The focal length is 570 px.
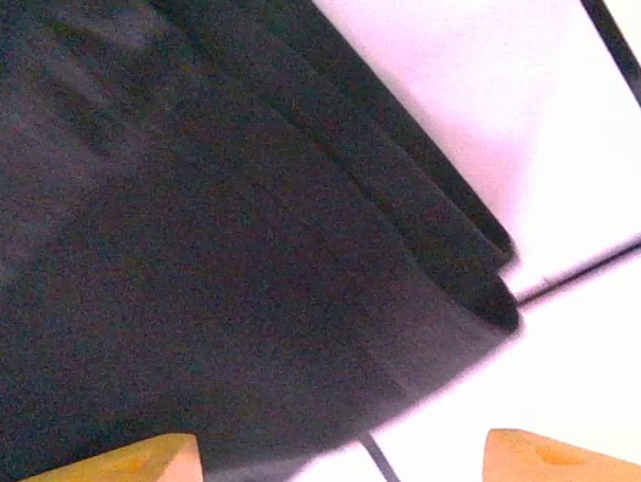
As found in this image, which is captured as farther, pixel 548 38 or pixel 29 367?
pixel 29 367

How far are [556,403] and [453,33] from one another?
0.304ft

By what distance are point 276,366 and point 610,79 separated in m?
0.100

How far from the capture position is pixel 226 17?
0.420 feet

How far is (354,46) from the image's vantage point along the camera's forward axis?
135 millimetres

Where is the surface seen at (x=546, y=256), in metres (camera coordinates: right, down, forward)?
(0.054, 0.004, 0.133)

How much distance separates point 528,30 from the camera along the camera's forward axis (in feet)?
0.409

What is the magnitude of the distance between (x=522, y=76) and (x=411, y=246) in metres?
0.045

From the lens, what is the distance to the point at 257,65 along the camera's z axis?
0.423ft

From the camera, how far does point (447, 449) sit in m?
0.149

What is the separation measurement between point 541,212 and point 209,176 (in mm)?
77

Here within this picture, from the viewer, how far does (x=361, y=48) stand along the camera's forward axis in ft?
0.441

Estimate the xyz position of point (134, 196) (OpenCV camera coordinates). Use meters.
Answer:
(-0.042, -0.010, 0.128)

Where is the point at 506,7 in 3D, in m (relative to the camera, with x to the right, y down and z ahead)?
(0.041, -0.051, 0.125)

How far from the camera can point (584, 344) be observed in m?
0.135

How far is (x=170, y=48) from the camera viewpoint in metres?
0.124

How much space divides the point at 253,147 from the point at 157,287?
4.0cm

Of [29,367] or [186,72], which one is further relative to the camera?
[29,367]

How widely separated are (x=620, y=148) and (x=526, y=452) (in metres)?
0.078

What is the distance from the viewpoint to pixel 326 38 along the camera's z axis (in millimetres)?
132
